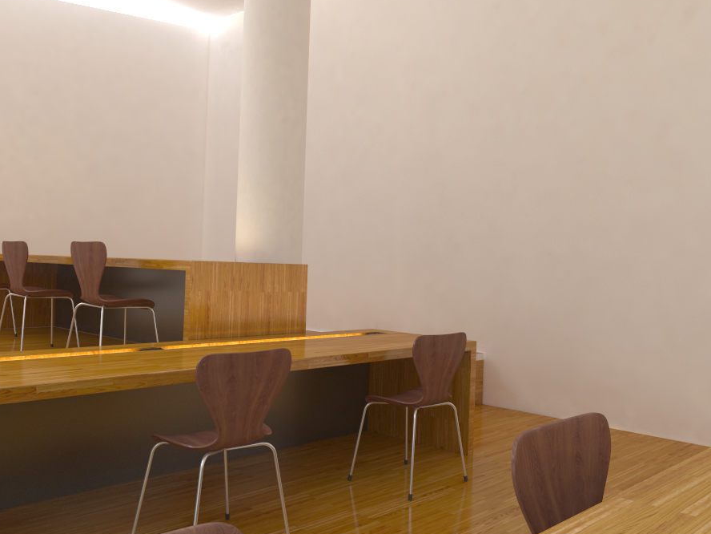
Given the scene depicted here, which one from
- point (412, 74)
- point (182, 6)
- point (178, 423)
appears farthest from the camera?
point (182, 6)

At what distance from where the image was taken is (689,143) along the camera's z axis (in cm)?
426

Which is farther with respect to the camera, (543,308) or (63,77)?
(63,77)

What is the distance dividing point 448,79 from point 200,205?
3384 mm

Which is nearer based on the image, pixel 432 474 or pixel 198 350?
pixel 198 350

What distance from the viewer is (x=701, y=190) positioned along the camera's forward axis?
13.8 ft

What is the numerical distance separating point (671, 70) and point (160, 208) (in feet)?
16.6

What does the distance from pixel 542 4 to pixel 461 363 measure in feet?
8.97

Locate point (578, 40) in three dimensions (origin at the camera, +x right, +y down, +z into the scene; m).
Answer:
(1.51, -1.53, 4.77)

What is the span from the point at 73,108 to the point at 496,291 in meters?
4.33

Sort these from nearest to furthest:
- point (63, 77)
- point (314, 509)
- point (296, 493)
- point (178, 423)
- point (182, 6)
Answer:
1. point (314, 509)
2. point (296, 493)
3. point (178, 423)
4. point (63, 77)
5. point (182, 6)

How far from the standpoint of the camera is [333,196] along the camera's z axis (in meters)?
6.37

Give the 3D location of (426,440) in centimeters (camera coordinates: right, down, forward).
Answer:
(39, 96, 397)

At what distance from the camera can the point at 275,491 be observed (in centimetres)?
309

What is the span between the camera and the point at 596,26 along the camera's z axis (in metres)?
4.68

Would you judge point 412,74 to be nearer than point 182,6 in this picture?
Yes

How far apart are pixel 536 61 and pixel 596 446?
13.2 feet

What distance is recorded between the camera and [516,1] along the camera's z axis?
5.11m

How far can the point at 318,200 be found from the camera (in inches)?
256

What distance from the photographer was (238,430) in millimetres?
2359

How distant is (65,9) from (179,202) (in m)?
2.14

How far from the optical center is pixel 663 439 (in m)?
4.29

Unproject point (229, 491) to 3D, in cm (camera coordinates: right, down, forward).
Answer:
(-54, 96, 308)
